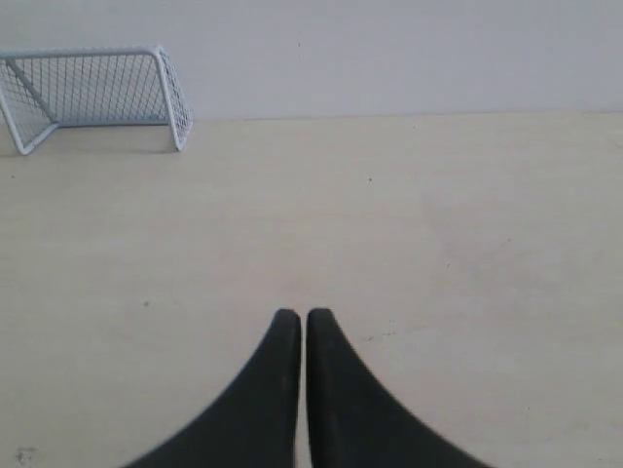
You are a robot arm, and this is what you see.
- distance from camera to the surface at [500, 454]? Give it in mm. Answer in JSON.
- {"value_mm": 278}
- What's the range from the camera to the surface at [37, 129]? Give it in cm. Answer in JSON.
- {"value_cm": 65.2}
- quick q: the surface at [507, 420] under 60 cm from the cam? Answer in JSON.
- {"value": true}
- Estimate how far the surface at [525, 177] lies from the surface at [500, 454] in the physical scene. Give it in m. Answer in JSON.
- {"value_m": 0.329}
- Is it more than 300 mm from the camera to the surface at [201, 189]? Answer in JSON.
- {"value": true}
